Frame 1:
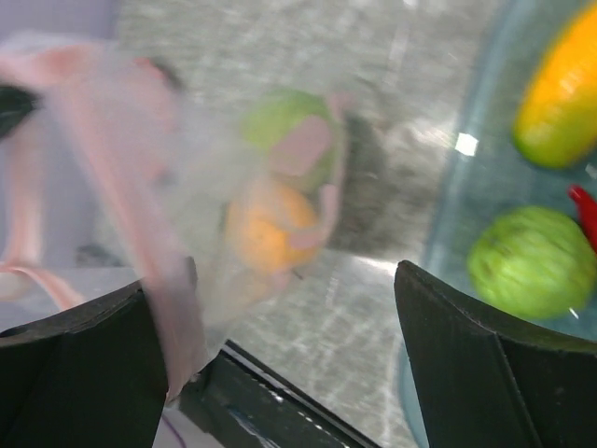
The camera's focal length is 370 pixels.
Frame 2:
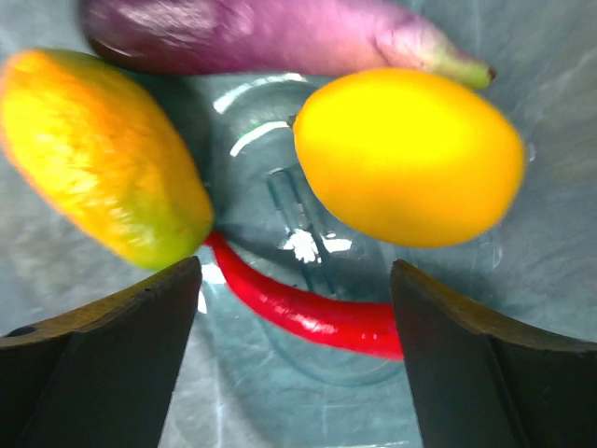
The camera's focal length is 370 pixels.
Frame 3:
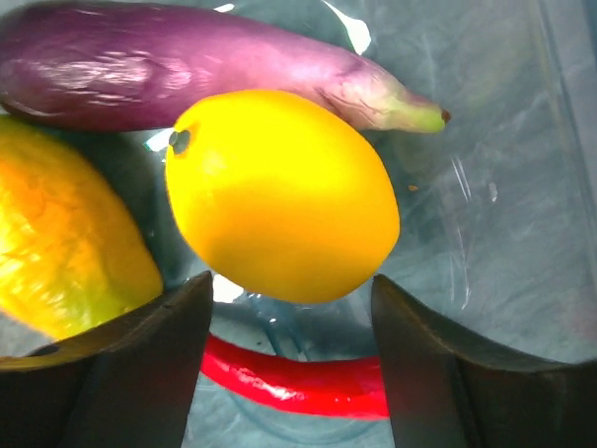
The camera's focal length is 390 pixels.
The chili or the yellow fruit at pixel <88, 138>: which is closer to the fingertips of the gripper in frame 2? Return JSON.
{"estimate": "chili"}
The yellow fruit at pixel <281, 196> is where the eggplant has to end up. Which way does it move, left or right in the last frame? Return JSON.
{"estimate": "right"}
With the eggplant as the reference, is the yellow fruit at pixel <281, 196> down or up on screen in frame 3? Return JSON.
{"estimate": "down"}
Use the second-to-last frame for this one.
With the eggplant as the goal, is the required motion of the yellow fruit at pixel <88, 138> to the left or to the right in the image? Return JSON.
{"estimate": "right"}
